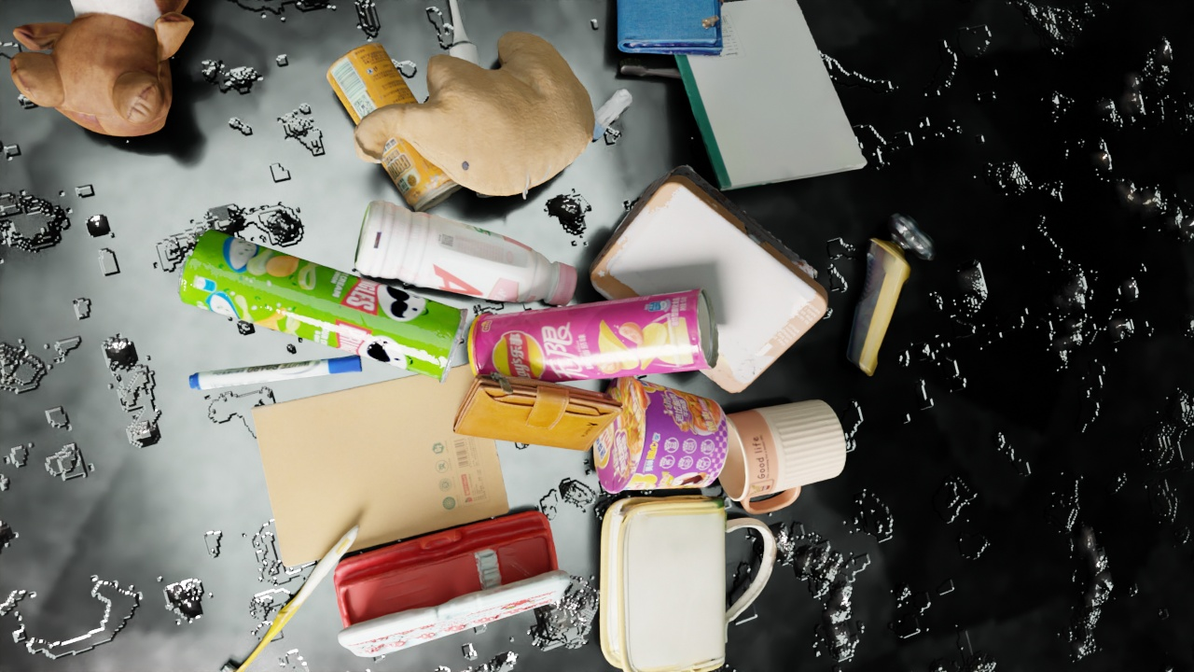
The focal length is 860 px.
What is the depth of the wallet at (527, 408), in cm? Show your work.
Opposite edges: (461, 402), (611, 423)
Physical size across the view ≈ 13.5 cm
Size in pixels = √((611 - 461)² + (423 - 402)²) = 151 px
Distance = focal length × physical size / size in pixels = 860 × 13.5 / 151 = 76.9 cm
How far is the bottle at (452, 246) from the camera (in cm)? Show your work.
Opposite edges: (360, 233), (577, 280)
Physical size across the view ≈ 20.2 cm
Size in pixels = √((577 - 360)² + (280 - 233)²) = 222 px
Distance = focal length × physical size / size in pixels = 860 × 20.2 / 222 = 78.3 cm
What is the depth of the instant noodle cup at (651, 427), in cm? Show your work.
Opposite edges: (593, 443), (728, 443)
Physical size across the view ≈ 12.5 cm
Size in pixels = 728 - 593 = 135 px
Distance = focal length × physical size / size in pixels = 860 × 12.5 / 135 = 79.6 cm
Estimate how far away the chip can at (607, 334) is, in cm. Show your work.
Opposite edges: (468, 357), (716, 327)
Physical size across the view ≈ 21.8 cm
Size in pixels = √((716 - 468)² + (357 - 327)²) = 250 px
Distance = focal length × physical size / size in pixels = 860 × 21.8 / 250 = 75.0 cm
